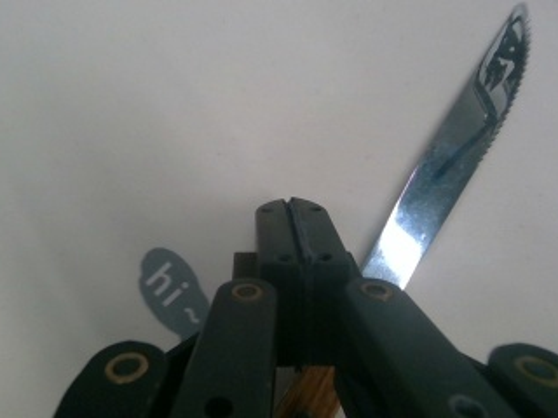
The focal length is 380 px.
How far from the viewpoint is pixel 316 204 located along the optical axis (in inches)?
4.71

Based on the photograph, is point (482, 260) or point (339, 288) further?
point (482, 260)

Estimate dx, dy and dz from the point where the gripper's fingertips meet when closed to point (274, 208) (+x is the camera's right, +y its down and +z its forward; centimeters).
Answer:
(-0.2, -0.7, 0.4)

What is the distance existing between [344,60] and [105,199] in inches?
3.66

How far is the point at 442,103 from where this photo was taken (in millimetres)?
124

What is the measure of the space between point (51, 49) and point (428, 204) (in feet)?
0.468

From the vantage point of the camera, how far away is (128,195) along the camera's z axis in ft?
0.409

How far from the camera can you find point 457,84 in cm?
12.5

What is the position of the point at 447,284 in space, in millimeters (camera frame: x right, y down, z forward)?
(50, 23, 116)

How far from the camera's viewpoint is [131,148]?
0.416 ft

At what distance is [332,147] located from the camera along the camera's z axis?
12.4cm

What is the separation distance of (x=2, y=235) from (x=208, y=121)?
8.2cm

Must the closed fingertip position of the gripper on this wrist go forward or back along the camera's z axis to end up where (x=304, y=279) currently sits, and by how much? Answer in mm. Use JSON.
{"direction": "back", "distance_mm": 35}

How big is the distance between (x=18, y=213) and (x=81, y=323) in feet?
0.148

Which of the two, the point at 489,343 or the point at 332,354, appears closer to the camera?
the point at 332,354

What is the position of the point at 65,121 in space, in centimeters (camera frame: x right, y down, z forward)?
(-7.6, -3.1, 13.0)

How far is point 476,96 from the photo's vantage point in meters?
0.124

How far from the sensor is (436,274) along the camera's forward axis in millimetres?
117

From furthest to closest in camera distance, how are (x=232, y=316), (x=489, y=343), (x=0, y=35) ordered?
(x=0, y=35)
(x=489, y=343)
(x=232, y=316)

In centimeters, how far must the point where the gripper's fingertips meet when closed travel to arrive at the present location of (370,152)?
3.9

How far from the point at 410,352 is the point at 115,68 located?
129 mm

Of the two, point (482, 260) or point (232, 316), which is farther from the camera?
point (482, 260)

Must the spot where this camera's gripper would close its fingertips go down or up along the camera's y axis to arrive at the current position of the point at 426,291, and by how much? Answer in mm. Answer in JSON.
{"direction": "down", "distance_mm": 18}

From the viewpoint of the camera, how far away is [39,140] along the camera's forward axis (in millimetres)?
129

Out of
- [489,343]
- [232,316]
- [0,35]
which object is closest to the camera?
[232,316]

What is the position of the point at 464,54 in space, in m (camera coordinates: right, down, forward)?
(0.059, -0.050, 0.126)

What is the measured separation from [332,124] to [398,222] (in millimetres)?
37
